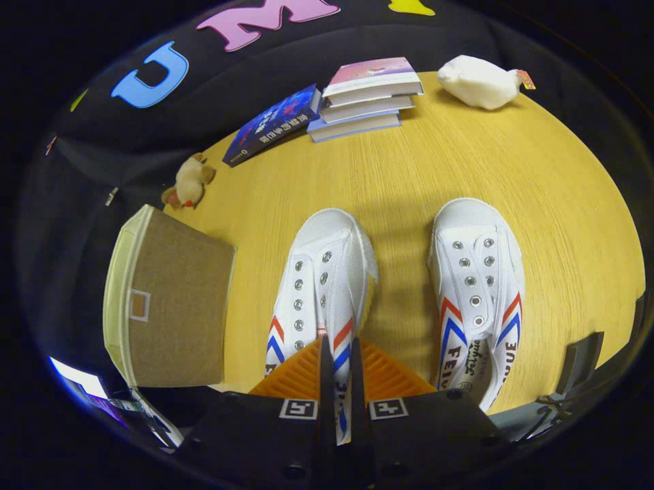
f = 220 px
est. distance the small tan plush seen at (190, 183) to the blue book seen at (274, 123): 30 centimetres.
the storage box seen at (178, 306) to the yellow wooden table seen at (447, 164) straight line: 42 centimetres.
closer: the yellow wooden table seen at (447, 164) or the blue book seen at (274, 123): The yellow wooden table.
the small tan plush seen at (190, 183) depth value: 50 centimetres.
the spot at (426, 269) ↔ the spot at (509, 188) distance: 16 centimetres.
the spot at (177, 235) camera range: 26 centimetres.
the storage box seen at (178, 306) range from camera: 24 centimetres.
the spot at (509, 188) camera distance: 20 centimetres.
